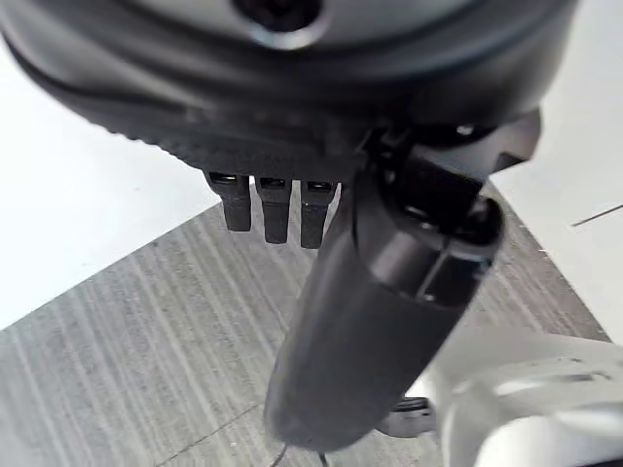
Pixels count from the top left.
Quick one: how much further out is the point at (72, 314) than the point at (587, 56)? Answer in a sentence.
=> I'd say 0.335 metres.
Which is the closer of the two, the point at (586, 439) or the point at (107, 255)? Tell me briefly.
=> Should be the point at (586, 439).
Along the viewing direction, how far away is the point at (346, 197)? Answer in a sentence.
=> Its depth is about 0.062 metres.
